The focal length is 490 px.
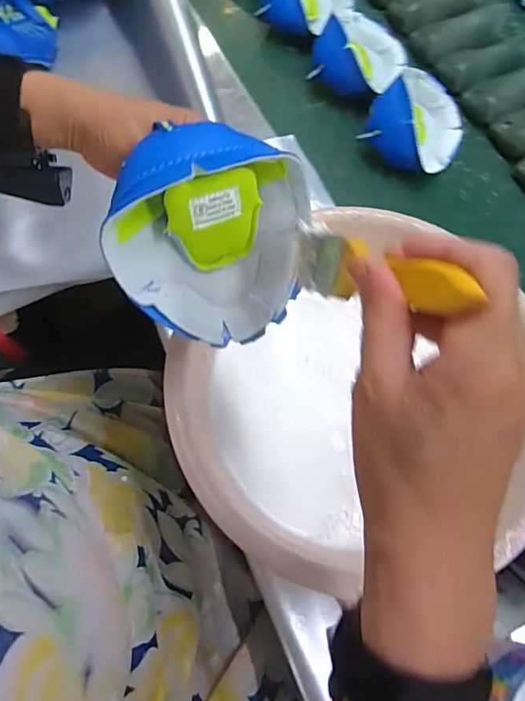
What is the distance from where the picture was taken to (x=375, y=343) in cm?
20.6

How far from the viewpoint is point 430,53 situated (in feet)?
2.349

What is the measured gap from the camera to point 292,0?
0.704 metres

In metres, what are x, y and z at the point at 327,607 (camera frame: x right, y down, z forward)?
(0.055, 0.214, 0.439)

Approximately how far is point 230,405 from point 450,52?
64.2cm

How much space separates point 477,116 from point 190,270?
0.582m

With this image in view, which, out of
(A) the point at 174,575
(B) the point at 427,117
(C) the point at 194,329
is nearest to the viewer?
(C) the point at 194,329

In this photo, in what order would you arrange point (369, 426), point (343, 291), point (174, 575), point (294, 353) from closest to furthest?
point (369, 426), point (343, 291), point (174, 575), point (294, 353)

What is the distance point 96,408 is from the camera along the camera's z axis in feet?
1.685

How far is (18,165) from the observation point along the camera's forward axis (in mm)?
368

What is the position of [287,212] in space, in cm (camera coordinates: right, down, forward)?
(1.8, -9.9, 34.1)

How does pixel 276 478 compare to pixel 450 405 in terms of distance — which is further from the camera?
pixel 276 478

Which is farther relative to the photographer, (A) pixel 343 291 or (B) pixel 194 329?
(B) pixel 194 329

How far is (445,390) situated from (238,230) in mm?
202

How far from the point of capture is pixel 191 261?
34.2cm

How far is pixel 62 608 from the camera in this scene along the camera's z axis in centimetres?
24.7

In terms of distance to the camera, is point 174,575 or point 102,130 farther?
point 174,575

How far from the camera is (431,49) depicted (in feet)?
2.337

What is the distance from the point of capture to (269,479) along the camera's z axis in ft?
1.471

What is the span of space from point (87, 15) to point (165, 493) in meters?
0.696

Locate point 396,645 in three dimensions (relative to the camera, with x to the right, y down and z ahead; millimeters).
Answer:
(47, 102, 184)

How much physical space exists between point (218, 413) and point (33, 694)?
27.7cm

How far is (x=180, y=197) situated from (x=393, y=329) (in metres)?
0.167
